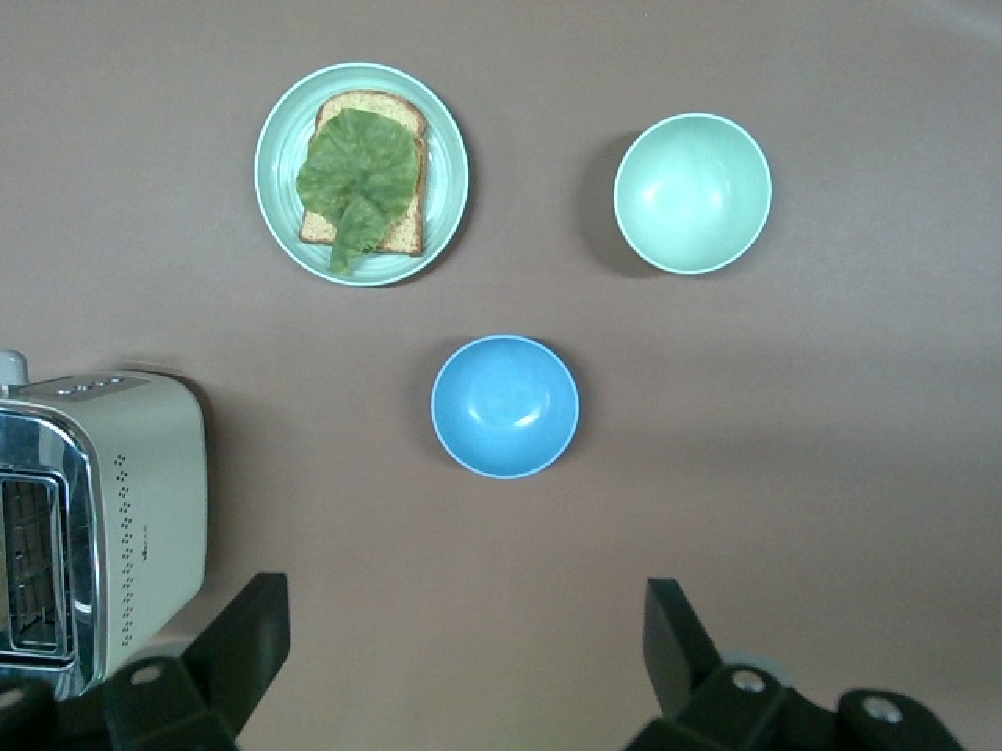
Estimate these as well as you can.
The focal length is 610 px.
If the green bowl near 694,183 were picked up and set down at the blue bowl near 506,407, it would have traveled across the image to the left.
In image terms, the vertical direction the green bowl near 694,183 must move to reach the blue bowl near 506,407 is down.
